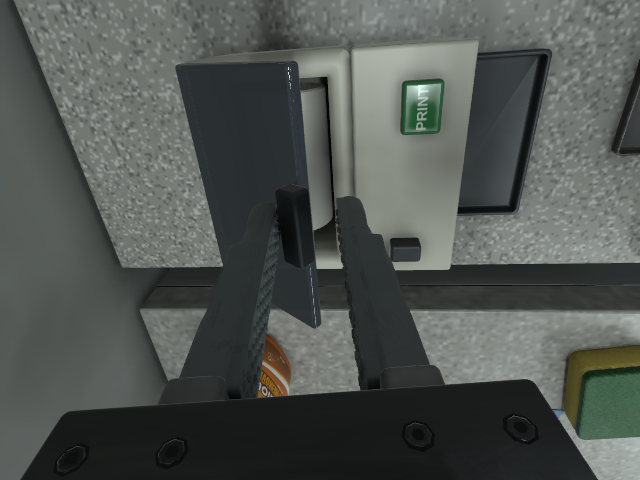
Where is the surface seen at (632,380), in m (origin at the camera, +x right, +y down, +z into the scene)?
(0.274, 0.123, 0.318)

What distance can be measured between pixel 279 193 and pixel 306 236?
2.2cm

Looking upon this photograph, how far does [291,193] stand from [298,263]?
0.032 meters

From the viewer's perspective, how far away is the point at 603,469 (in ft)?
1.426

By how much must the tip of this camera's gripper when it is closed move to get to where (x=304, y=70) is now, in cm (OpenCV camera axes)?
(-0.2, -7.4, 1.3)

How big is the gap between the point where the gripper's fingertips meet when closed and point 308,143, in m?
0.067

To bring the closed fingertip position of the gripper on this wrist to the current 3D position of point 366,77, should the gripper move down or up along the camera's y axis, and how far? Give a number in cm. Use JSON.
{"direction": "up", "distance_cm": 7.0}

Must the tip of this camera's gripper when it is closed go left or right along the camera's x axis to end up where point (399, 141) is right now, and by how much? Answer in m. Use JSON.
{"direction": "right", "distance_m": 0.048}

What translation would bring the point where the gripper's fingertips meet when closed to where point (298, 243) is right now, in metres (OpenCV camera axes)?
(-0.003, 0.013, -0.015)

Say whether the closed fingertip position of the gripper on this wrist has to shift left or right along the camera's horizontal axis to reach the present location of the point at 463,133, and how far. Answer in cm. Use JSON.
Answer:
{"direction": "right", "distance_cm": 8.0}

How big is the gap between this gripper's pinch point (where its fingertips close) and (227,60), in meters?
0.091

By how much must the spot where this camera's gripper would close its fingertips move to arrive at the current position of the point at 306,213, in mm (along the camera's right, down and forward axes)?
(0, 0, -18)

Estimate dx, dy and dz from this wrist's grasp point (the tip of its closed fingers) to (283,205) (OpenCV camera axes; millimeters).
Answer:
(-9, -3, -20)

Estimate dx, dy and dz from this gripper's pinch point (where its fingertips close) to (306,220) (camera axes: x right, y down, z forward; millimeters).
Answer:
(0, 3, -17)

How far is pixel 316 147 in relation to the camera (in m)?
0.220

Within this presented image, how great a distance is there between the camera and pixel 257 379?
0.302 feet

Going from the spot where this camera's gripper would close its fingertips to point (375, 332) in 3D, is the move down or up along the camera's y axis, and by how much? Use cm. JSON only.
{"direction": "down", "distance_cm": 3.3}

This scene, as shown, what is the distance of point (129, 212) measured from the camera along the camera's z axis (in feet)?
1.036

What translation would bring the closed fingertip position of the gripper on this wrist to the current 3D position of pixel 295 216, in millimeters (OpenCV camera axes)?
(-4, 2, -22)
